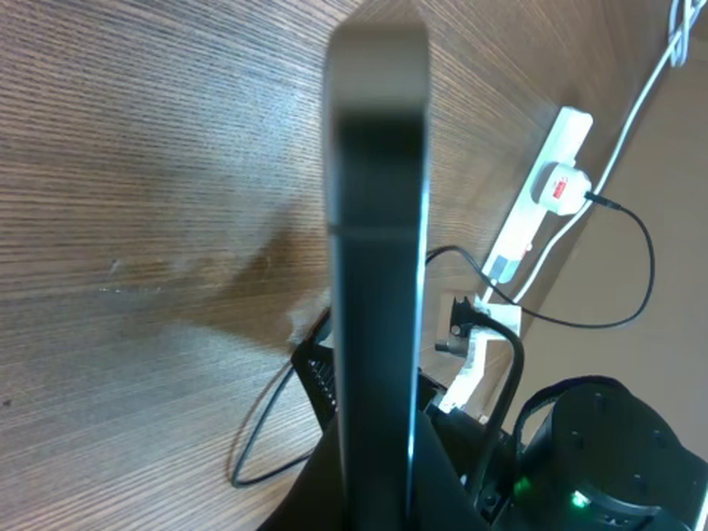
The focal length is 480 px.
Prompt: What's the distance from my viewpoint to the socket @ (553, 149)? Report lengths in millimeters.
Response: 500 millimeters from the camera.

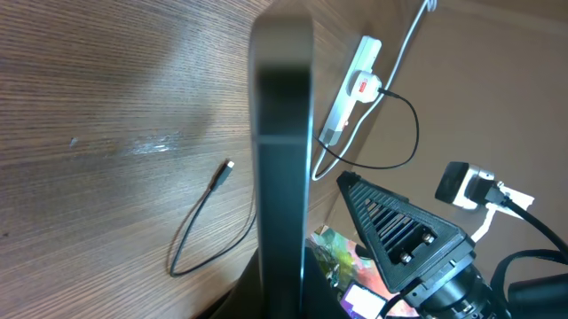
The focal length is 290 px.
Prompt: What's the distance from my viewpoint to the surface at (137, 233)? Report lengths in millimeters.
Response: 270 millimeters from the camera.

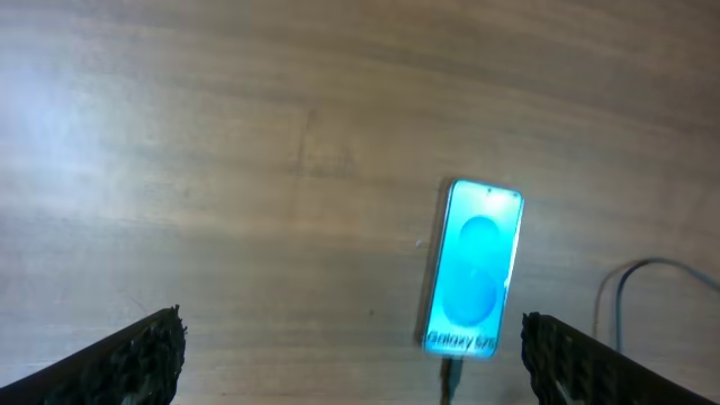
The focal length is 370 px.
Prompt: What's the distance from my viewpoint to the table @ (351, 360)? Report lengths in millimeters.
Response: 292 millimeters from the camera.

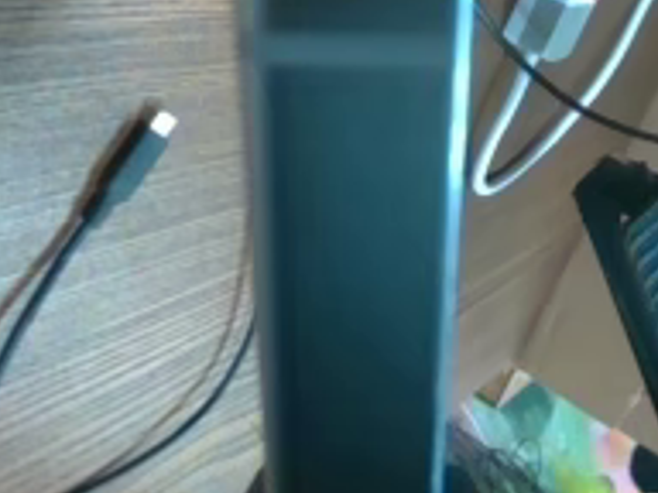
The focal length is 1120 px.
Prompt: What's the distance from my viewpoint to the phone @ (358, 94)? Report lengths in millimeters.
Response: 47 millimeters from the camera.

